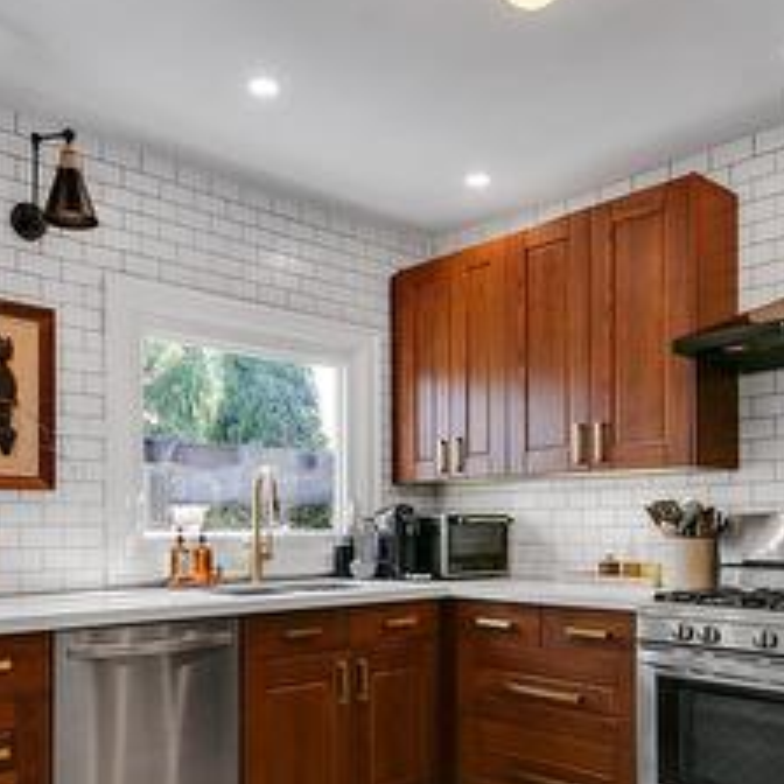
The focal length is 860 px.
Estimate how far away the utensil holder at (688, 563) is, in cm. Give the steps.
Edges: (659, 563), (718, 563)
True span ~ 22.1 cm
Apparent span = 718 - 659 = 59 px
Distance from the camera = focal length * true span / apparent span = 860 * 22.1 / 59 = 322.1 cm
